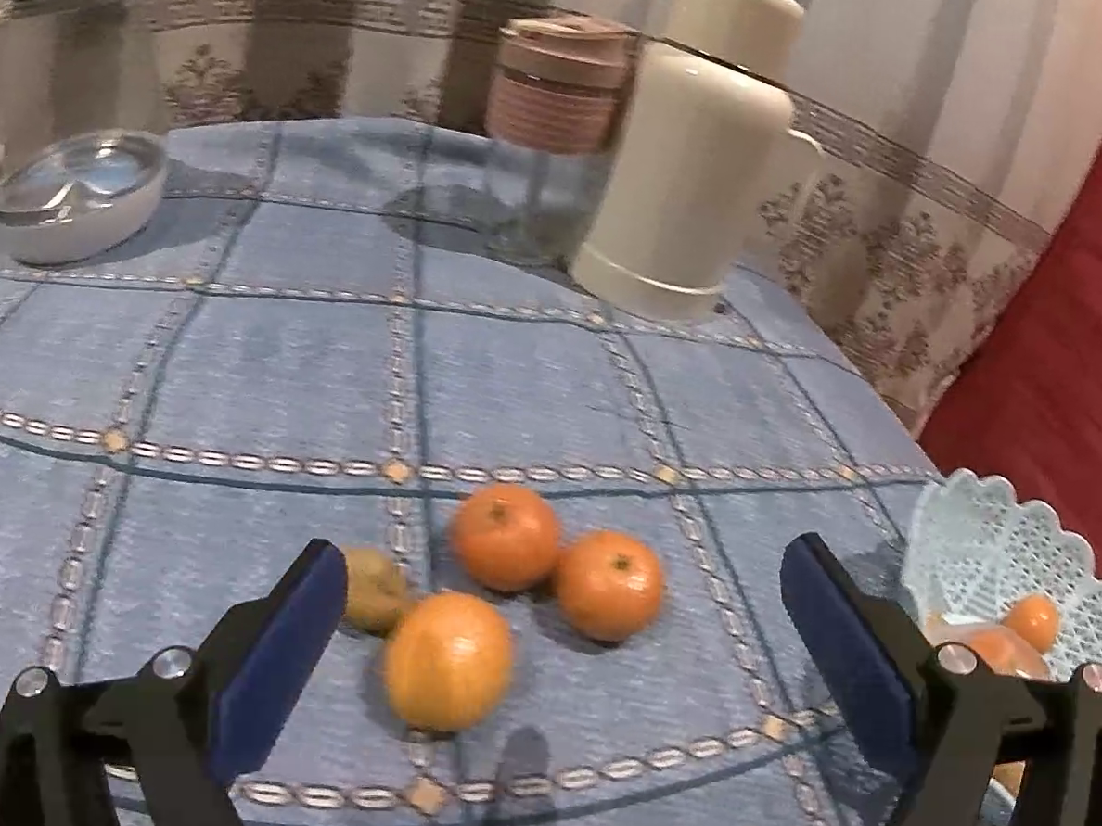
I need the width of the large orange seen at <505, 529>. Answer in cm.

around 3.8 cm

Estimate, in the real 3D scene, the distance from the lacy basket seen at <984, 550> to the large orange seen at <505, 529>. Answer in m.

around 0.275 m

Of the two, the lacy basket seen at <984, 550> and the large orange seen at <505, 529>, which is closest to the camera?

the large orange

